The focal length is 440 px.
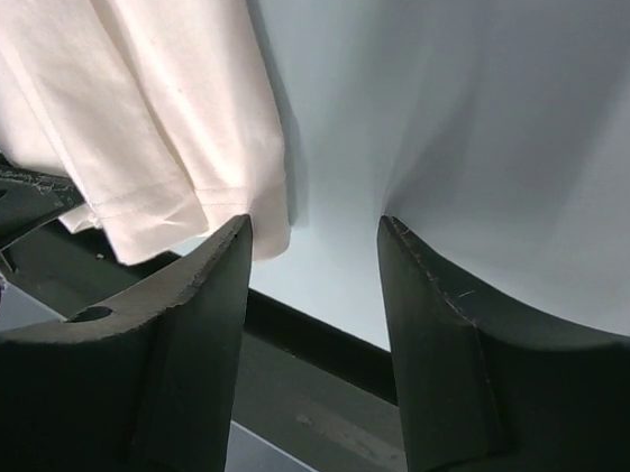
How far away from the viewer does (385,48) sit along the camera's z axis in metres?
0.121

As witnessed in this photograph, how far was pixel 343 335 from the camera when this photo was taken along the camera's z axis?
0.195 metres

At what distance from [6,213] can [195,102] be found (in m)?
0.135

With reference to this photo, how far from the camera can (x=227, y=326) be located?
0.118 m

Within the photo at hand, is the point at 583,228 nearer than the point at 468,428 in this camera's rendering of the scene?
No

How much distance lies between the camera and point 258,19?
13.5cm

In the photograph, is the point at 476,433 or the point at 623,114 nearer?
the point at 476,433

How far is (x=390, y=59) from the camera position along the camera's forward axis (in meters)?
0.122

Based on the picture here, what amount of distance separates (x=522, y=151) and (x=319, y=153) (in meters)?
0.064

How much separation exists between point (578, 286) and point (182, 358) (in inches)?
4.45

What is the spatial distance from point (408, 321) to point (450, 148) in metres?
0.052

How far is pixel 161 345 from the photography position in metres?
0.075

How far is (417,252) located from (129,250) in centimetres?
12.7

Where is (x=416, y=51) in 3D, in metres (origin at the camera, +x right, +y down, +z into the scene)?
(0.028, -0.051, 0.117)

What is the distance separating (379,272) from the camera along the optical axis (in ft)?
0.538

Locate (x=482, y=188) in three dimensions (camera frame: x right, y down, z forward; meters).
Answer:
(0.050, -0.014, 0.128)

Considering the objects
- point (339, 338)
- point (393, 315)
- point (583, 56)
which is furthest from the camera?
point (339, 338)

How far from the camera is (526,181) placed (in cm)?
12.1

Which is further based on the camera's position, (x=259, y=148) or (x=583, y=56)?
(x=259, y=148)

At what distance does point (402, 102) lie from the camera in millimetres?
127

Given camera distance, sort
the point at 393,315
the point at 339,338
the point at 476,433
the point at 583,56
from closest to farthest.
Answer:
the point at 476,433
the point at 583,56
the point at 393,315
the point at 339,338

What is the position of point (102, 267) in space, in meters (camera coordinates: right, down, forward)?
(-0.125, 0.018, 0.256)

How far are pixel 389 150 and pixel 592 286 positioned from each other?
0.072m
